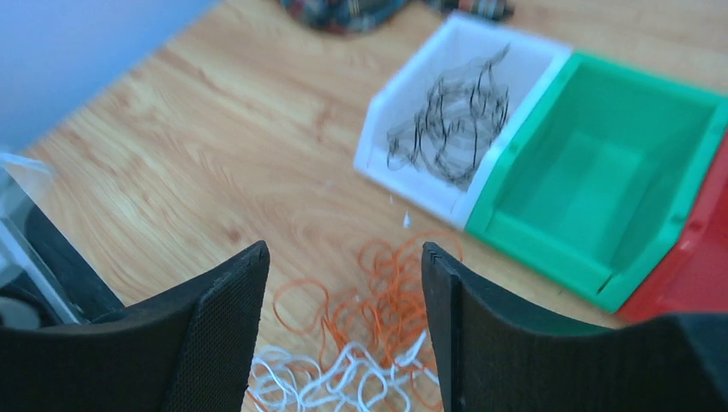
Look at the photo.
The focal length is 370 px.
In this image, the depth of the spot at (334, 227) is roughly 0.361 m.
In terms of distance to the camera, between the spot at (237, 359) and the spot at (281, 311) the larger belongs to the spot at (281, 311).
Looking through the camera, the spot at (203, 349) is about 0.086 m away.
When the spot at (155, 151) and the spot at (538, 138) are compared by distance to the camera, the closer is the spot at (538, 138).
